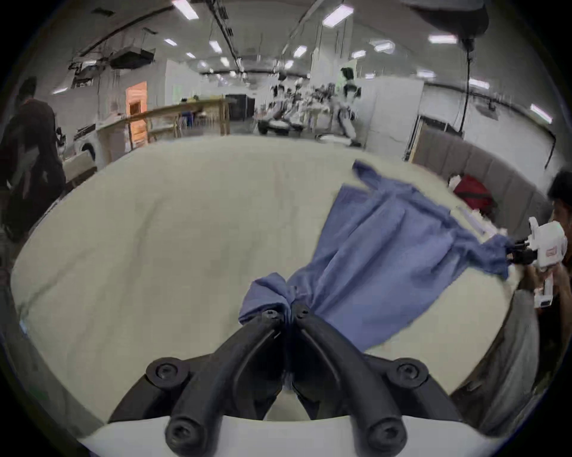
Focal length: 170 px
[request] Tell me the distance between the surface at (387, 110) and the surface at (167, 113). [cm] A rough figure will do. Don't use digits.
[reply] three hundred twenty-nine centimetres
[request] Which of the two, the surface at (387, 110) or the surface at (215, 150), is further from the camera?
[reply] the surface at (387, 110)
[request] What's the length of the vector from the surface at (147, 176) to the surface at (402, 143)? [cm] A rough figure will do. Don't use digits.
[reply] three hundred seventeen centimetres
[request] How far apart are the surface at (373, 123) and the surface at (176, 192) in real space, point to point? [cm] A rough figure will do. Don't use digits.
[reply] three hundred fifty-seven centimetres
[request] what is distance of the surface at (176, 192) to the camera
[cm] A rough figure will do. Don't use digits.
[reply] twenty-eight centimetres
[request] Tell me the distance between the camera and the surface at (373, 123). [cm] A rough figure will do. Don't use digits.
[reply] two hundred fifty-eight centimetres
[request] Compute the depth of the surface at (147, 176) in camera coordinates. [cm] A rough figure will do. Don't use digits.
[reply] thirty-five centimetres
